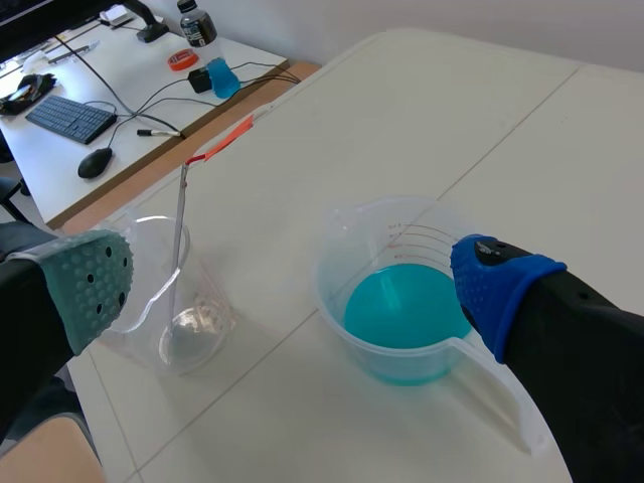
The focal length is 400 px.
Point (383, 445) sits 24 cm from the camera.
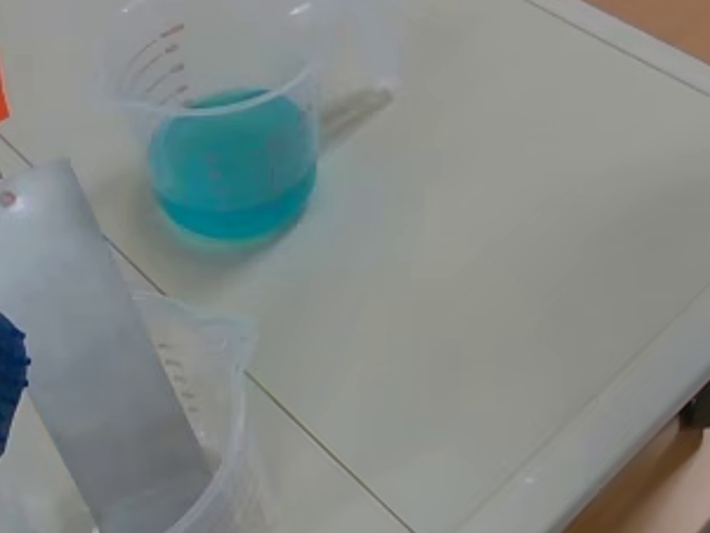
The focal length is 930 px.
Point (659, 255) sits 41 cm from the camera.
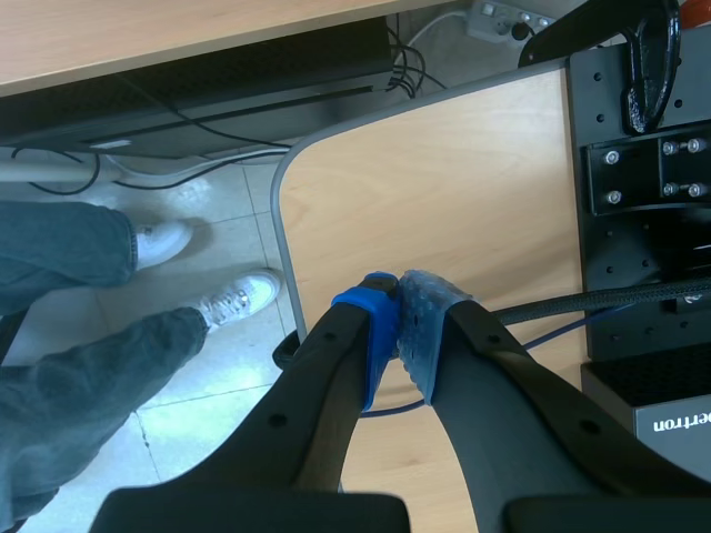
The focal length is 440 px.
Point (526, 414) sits 7 cm from the camera.
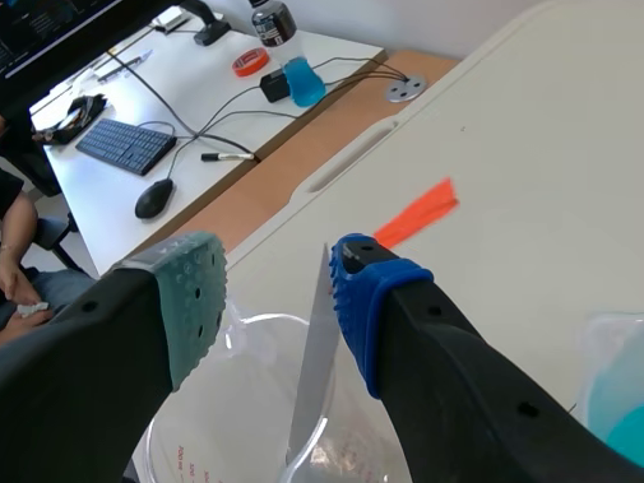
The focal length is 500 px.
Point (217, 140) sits 102 cm from the camera.
